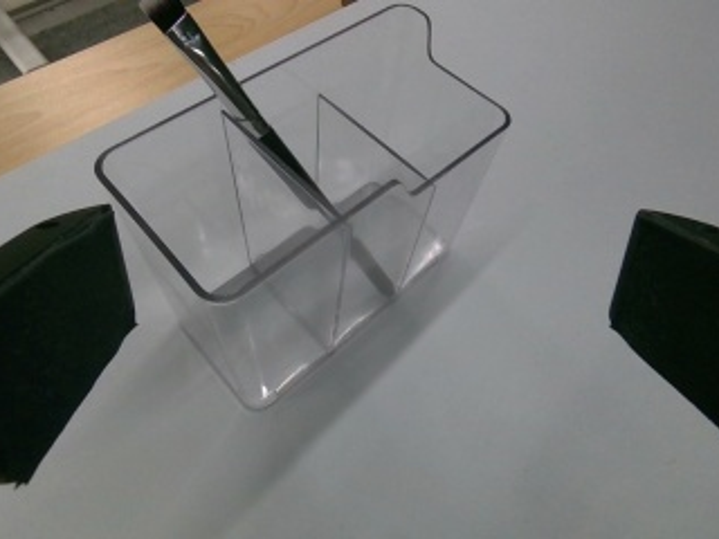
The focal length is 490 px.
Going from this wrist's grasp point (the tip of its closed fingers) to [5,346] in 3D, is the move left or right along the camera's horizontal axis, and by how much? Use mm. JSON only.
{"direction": "left", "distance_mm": 45}

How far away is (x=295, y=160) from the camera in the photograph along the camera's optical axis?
162mm

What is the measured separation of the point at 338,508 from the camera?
0.18 m

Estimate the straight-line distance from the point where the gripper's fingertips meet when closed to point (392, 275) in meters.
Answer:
0.09

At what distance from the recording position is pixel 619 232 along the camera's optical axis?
10.42 inches

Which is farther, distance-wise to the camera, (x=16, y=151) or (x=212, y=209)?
(x=16, y=151)

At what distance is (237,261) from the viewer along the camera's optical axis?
0.22 m

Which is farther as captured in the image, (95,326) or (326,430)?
(326,430)

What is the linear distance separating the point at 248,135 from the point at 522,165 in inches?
7.41

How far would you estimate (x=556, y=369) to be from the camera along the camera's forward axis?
0.22m

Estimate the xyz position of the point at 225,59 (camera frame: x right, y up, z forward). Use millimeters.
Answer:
(-95, 149, 343)

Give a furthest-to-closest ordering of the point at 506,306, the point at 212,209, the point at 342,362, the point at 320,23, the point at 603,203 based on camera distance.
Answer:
the point at 320,23 > the point at 603,203 > the point at 506,306 > the point at 342,362 > the point at 212,209

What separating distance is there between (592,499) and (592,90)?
0.25m

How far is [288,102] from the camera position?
6.77 inches

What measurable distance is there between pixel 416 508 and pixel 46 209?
0.738 feet

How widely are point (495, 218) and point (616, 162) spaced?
93 millimetres

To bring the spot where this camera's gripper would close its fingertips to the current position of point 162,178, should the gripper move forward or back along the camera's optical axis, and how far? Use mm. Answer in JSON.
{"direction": "forward", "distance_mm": 44}

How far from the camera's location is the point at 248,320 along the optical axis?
127mm

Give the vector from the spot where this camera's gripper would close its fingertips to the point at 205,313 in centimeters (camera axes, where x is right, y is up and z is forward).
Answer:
(-4.0, -1.6, 1.3)

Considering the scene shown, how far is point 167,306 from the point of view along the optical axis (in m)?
0.22

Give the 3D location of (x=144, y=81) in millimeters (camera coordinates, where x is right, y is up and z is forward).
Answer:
(-146, 127, 325)

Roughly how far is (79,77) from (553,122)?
31.2 cm

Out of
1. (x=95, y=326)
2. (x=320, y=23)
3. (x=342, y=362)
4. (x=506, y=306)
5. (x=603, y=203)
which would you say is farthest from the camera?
(x=320, y=23)

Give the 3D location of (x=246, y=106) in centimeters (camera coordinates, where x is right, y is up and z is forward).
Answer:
(-3.4, 4.9, 14.6)

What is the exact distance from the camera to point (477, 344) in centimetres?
22.4

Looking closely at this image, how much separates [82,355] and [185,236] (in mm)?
111

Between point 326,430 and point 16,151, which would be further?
point 16,151
